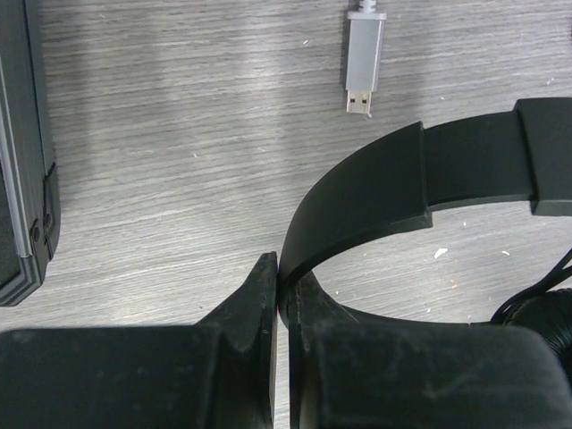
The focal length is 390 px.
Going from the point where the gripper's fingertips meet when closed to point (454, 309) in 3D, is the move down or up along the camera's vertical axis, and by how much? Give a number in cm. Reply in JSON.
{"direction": "down", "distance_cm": 6.4}

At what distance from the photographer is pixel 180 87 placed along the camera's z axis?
0.18 meters

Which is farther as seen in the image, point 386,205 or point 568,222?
point 568,222

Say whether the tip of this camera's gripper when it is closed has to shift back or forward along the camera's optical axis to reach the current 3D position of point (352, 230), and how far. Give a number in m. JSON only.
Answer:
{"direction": "back", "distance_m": 0.067}

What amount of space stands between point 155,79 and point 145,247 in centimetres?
9.5

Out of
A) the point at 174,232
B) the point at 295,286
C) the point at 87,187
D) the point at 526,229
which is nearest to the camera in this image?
the point at 295,286

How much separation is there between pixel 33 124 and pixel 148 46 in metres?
0.06

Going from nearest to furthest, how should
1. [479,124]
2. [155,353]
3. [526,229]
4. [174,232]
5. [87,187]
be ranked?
[155,353], [479,124], [87,187], [174,232], [526,229]

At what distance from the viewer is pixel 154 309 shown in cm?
24.7

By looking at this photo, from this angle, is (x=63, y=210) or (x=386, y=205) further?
(x=63, y=210)

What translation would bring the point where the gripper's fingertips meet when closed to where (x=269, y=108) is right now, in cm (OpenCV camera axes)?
(-0.7, -7.2, 4.6)

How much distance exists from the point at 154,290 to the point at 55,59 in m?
0.14

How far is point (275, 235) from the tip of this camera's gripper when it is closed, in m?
0.09

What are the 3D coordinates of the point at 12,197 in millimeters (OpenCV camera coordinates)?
(-96, -6, 135)

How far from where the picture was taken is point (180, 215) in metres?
0.21

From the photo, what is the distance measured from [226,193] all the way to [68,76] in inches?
3.61

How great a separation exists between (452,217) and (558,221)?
105 mm

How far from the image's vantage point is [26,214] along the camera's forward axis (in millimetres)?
141

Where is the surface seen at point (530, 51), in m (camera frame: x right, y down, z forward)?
(0.138, -0.092, 0.215)

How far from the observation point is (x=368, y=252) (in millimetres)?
268

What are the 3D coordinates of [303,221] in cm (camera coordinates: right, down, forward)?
(0.4, 0.2, 9.9)

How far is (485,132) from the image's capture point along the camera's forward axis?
2.88 inches

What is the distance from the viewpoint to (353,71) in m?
0.19

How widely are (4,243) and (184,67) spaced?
0.10 metres

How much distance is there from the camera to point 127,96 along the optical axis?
175 mm

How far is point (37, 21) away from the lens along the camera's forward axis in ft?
0.49

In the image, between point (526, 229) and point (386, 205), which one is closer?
point (386, 205)
